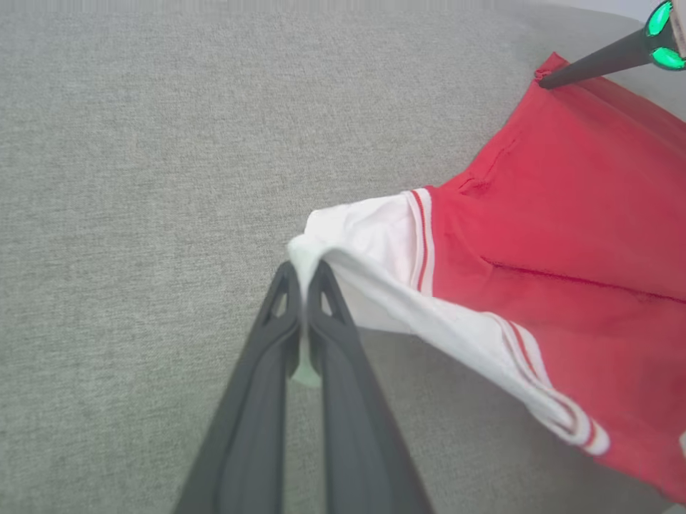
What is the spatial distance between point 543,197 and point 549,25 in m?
0.269

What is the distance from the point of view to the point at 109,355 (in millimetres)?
146

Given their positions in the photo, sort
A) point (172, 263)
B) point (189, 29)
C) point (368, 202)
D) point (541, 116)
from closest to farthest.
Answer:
point (172, 263) → point (368, 202) → point (189, 29) → point (541, 116)

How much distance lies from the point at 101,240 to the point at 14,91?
0.412ft

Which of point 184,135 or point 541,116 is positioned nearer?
point 184,135

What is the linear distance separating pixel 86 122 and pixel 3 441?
166mm

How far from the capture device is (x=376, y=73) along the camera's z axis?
26.6 centimetres

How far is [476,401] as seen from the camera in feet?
0.607

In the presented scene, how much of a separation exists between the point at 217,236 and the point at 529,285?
0.640 feet

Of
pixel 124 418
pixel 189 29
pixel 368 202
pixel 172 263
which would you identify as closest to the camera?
pixel 124 418

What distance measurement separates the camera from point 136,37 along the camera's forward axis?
0.764 ft

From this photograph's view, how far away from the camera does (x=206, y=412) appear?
0.149 metres

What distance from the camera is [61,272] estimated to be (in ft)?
0.503

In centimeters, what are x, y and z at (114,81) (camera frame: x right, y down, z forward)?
(-14.6, -11.3, 20.8)

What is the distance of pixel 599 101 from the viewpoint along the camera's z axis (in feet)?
1.047

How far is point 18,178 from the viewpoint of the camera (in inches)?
6.53

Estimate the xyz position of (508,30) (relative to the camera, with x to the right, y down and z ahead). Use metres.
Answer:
(0.168, -0.231, 0.354)

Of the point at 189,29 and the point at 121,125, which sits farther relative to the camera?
the point at 189,29

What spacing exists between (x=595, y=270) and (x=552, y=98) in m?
0.156

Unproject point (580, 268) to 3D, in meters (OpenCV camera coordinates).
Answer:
(0.158, 0.008, 0.243)

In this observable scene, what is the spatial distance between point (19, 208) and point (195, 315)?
106mm

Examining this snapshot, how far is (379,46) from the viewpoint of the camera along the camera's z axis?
11.26 inches

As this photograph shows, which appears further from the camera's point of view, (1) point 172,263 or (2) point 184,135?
(2) point 184,135
